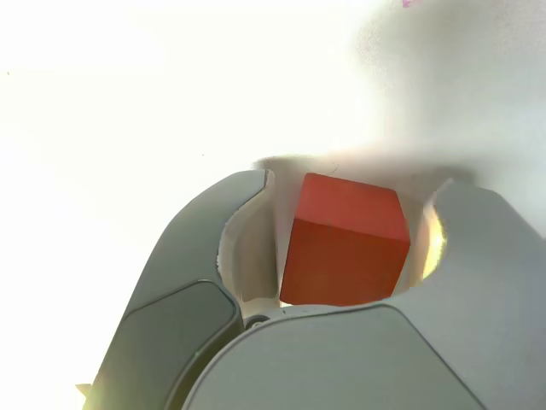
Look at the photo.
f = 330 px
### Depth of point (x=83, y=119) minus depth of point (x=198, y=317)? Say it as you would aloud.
Nine centimetres.

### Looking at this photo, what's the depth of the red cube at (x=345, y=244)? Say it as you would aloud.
Eleven centimetres.

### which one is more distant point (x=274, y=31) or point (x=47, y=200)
Point (x=47, y=200).

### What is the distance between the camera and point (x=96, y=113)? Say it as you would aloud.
Fifteen centimetres.

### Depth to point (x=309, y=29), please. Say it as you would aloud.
Twelve centimetres.

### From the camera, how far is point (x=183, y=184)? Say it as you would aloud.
Sixteen centimetres.

